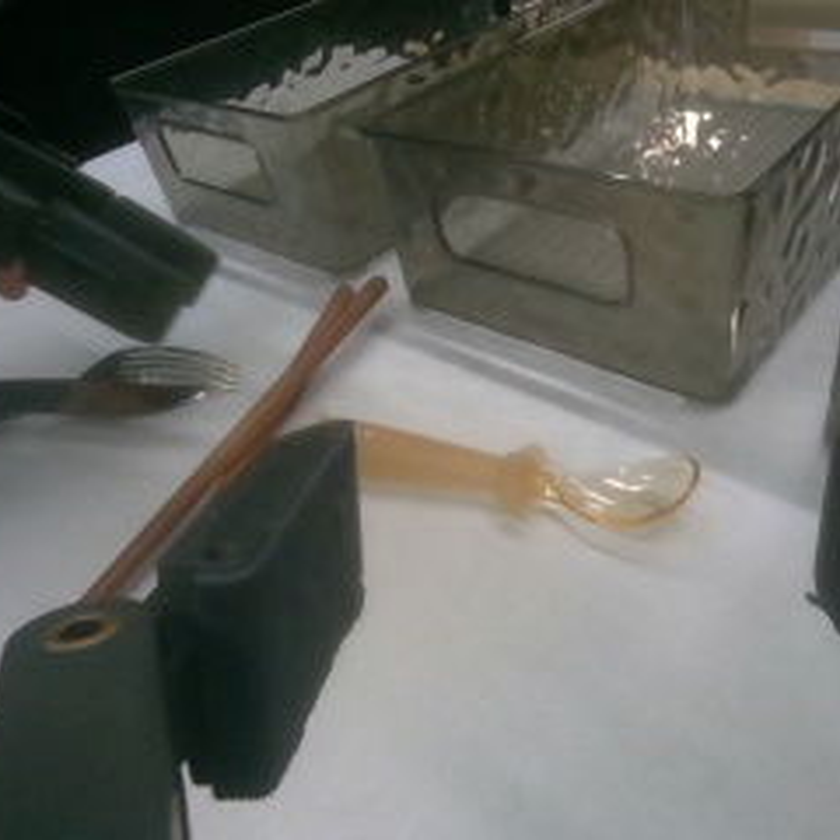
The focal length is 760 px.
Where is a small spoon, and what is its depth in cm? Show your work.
Pixel: (628, 498)
Opposite edges: (520, 514), (527, 448)
Size in the image = √((527 - 520)² + (514 - 448)²) = 66 px
Real size ≈ 2.2 cm
Distance from the camera = focal length × real size / size in the image = 760 × 2.2 / 66 = 25.3 cm
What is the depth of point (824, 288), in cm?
29.9
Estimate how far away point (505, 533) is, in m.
0.23
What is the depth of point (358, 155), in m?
0.33
